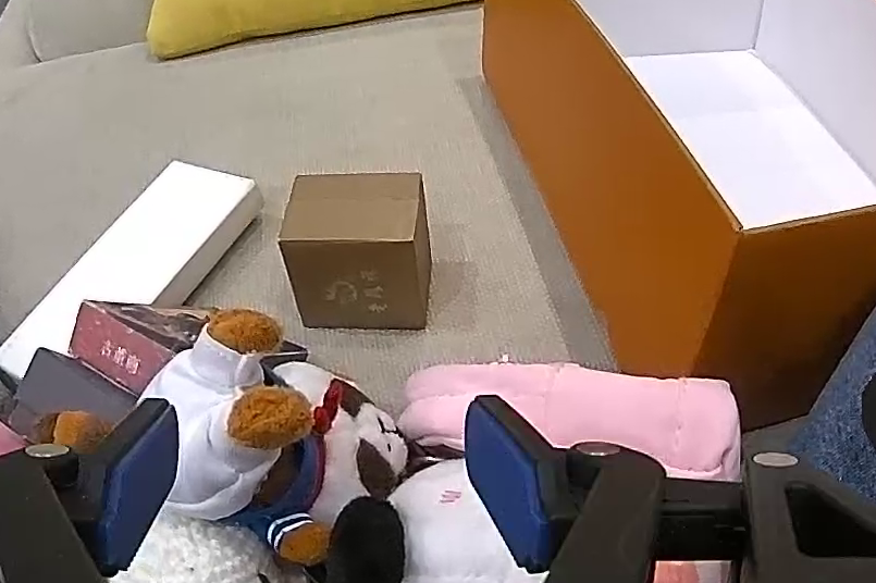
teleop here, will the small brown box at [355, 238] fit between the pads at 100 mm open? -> Yes
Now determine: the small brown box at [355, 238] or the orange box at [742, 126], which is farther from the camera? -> The orange box
